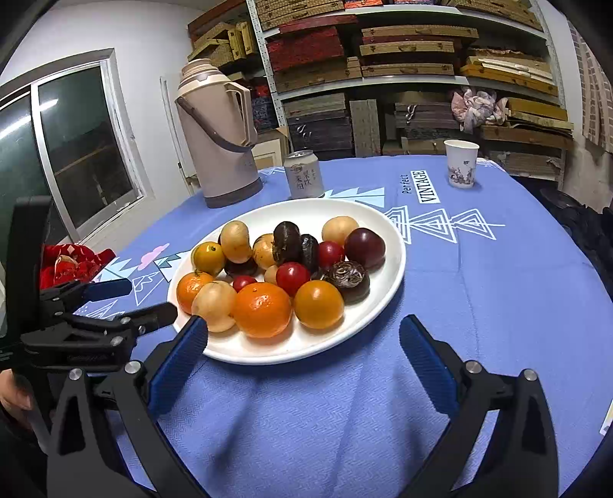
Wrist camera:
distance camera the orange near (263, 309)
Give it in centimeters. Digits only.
16.8

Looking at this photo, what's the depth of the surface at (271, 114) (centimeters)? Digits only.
134.4

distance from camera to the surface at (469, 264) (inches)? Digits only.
8.1

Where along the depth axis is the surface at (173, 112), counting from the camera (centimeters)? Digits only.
123.5

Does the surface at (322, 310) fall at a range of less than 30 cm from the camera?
yes

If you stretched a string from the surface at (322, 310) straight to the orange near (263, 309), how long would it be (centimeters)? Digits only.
4.4

